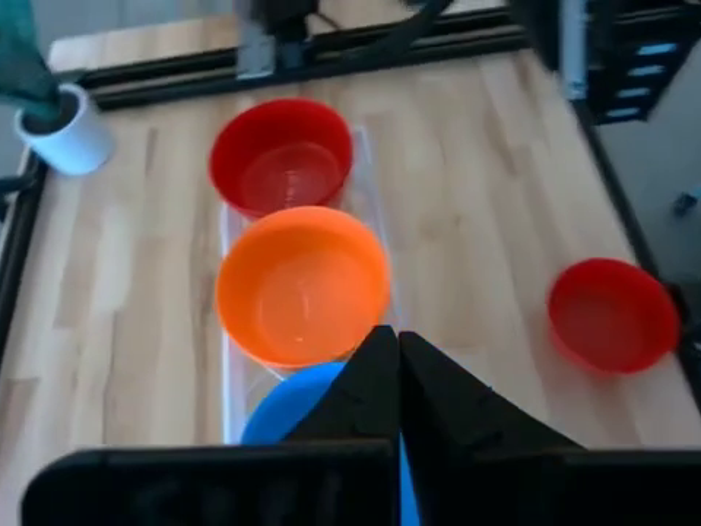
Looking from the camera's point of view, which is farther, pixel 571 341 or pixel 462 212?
pixel 462 212

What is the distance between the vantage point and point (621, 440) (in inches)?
17.26

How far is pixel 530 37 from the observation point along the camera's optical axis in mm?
661

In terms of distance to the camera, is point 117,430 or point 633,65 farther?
point 633,65

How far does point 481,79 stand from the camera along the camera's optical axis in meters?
0.659

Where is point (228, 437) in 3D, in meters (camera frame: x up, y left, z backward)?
(-0.176, 0.123, -0.475)

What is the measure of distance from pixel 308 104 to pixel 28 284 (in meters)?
0.431

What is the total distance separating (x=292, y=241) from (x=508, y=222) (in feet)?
0.998

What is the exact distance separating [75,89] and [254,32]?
0.858ft

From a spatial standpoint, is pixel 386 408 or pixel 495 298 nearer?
pixel 386 408

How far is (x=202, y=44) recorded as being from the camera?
747 millimetres

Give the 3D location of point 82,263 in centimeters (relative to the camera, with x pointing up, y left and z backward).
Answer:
(-0.1, 33.1, -58.6)

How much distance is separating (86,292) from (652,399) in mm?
629

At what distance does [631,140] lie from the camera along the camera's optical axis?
1575mm

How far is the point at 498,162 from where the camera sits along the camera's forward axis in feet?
1.946

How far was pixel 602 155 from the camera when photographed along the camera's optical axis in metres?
0.584

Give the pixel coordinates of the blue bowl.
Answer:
(304, 409)

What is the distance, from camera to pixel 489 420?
65mm
